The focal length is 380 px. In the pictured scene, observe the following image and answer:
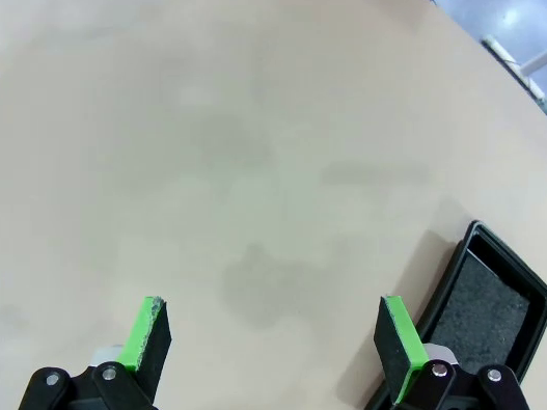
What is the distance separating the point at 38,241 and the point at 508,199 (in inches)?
16.10

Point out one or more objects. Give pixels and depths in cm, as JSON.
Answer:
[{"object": "shallow black tray", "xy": [481, 313], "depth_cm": 28.2}]

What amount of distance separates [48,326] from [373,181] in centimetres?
27.5

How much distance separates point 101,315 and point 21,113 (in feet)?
0.569

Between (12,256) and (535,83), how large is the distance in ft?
5.822

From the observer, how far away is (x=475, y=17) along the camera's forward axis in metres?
1.257

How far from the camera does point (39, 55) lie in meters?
0.256

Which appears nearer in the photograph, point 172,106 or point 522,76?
point 172,106

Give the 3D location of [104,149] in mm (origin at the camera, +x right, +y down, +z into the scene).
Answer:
(-126, -41, 257)

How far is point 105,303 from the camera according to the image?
0.796ft

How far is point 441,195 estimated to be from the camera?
11.73 inches

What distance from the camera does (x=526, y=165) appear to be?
0.323m

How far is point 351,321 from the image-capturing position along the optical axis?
27.0 centimetres

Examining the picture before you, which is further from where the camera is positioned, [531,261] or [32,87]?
[531,261]

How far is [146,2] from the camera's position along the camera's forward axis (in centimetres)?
27.8

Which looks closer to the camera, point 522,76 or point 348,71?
point 348,71

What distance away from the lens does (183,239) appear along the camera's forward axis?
258 millimetres

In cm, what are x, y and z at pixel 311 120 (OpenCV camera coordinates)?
(3.0, -6.6, 28.7)
